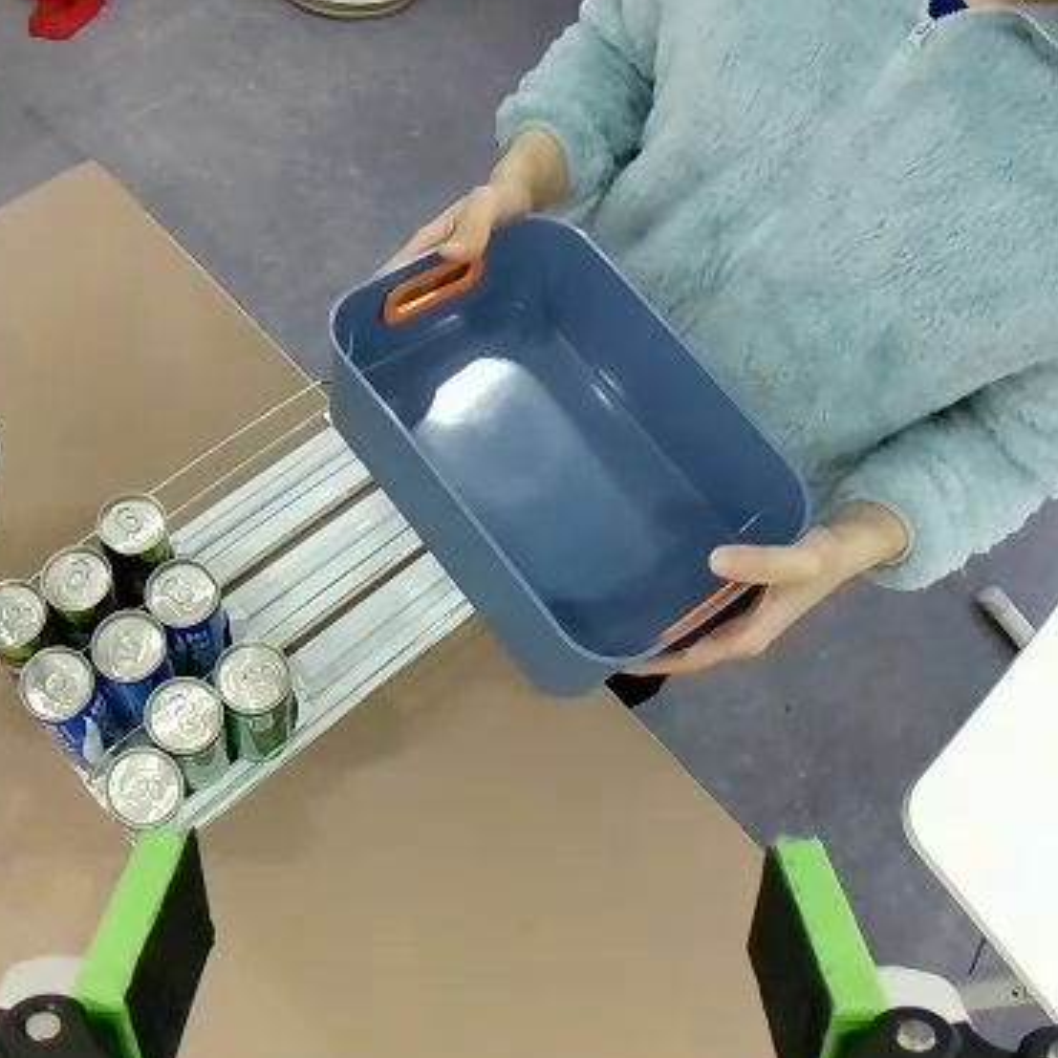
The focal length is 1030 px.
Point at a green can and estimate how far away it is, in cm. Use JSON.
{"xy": [256, 692], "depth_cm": 66.7}
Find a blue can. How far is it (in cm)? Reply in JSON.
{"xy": [130, 655], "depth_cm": 66.3}
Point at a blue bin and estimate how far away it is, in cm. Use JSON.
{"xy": [543, 431], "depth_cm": 71.2}
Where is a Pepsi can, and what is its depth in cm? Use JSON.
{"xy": [58, 689], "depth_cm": 64.5}
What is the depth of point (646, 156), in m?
0.717
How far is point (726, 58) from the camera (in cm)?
61.3
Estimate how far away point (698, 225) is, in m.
0.699
